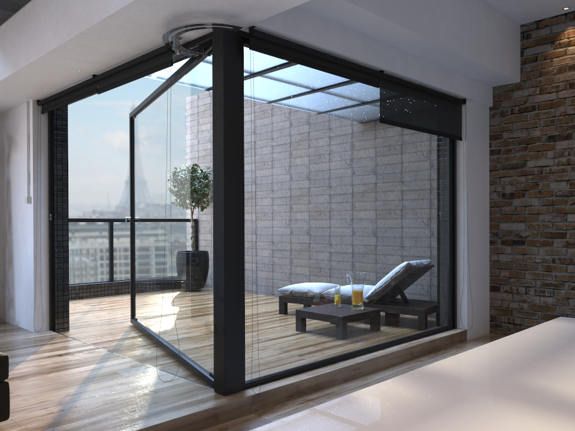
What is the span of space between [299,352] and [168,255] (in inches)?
51.5

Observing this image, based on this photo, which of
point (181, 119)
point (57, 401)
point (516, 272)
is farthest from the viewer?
point (516, 272)

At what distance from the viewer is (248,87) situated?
3.12 meters

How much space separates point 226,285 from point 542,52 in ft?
11.9

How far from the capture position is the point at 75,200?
4049 cm

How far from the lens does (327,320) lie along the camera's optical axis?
11.8 ft

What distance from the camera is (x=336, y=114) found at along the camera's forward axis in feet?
12.1

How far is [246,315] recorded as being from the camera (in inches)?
121

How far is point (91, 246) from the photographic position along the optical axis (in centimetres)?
723

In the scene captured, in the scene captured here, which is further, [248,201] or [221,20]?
[248,201]

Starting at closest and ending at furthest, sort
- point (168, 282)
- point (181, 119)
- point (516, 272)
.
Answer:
1. point (181, 119)
2. point (168, 282)
3. point (516, 272)

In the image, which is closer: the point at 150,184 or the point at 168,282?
the point at 168,282

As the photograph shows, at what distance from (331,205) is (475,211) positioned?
73.4 inches

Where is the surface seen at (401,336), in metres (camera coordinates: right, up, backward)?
(0.90, -0.97, -4.20)

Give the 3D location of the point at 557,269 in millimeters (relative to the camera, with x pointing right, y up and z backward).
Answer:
(2353, -472, -4591)

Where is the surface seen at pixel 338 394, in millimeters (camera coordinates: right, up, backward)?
(310, -1100, -3232)

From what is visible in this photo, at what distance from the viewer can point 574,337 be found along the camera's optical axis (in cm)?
112

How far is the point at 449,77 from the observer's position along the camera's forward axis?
14.6 feet

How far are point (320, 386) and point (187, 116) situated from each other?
197 cm

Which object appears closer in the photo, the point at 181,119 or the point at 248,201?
the point at 248,201

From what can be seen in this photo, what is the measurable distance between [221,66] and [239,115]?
0.92ft

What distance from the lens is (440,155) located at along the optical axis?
4661 millimetres

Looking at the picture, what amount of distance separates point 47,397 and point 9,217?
279cm
